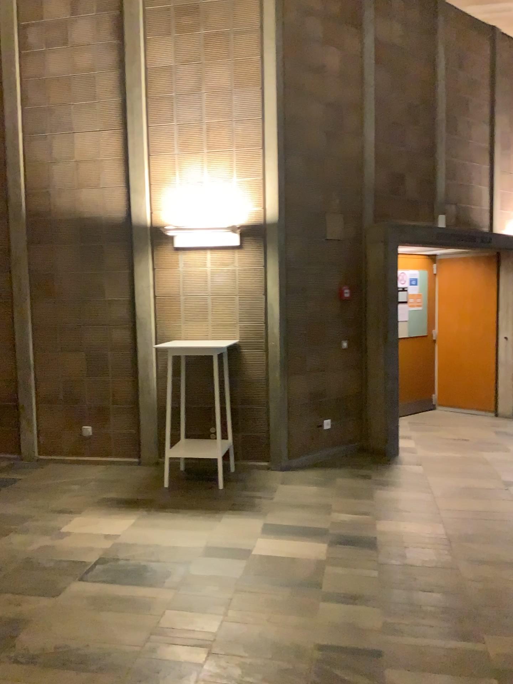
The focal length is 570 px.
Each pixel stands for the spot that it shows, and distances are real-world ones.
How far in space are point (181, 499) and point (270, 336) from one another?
5.09ft

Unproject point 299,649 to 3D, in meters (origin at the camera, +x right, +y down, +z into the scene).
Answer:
(0.19, 1.39, 2.51)

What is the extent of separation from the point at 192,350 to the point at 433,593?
2.58 m

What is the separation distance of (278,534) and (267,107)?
11.4 ft

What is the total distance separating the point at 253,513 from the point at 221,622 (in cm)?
137

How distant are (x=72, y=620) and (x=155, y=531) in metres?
1.02

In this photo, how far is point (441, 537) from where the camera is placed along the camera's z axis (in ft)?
11.9

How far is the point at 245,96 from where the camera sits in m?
4.91

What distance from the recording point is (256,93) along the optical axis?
490 centimetres

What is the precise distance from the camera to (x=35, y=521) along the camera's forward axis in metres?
3.95

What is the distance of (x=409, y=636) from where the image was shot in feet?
8.50

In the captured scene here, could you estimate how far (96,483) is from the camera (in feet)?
15.4

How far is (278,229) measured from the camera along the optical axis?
4.93 meters

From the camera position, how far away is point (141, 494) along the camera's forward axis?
14.6ft

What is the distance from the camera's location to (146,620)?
8.98 ft

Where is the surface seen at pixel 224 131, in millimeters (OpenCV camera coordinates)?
(-271, -1783, 4965)

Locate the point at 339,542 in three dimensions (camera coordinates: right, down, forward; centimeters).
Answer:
(53, 131, 357)
